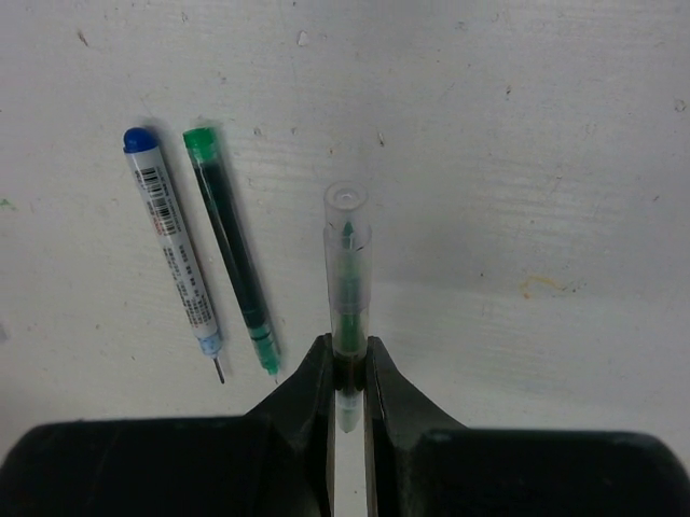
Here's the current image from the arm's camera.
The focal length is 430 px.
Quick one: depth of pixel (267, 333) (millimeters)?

191mm

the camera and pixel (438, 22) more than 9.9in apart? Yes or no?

no

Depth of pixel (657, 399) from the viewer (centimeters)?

18.4cm

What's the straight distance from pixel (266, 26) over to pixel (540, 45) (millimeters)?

82mm

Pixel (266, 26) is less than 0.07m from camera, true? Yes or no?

no

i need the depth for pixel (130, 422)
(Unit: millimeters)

34mm

